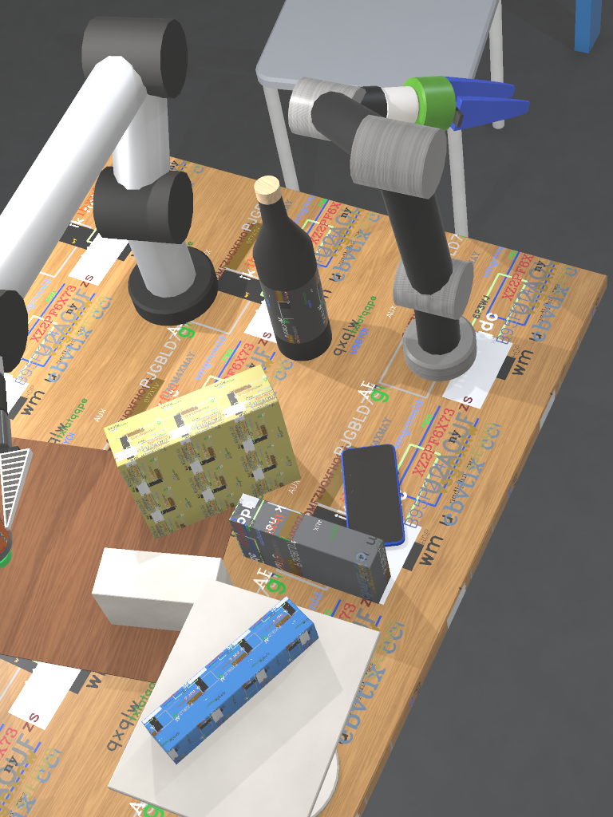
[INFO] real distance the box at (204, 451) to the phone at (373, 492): 0.7 ft.
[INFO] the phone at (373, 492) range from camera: 5.2 ft.
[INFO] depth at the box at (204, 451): 4.9 ft.
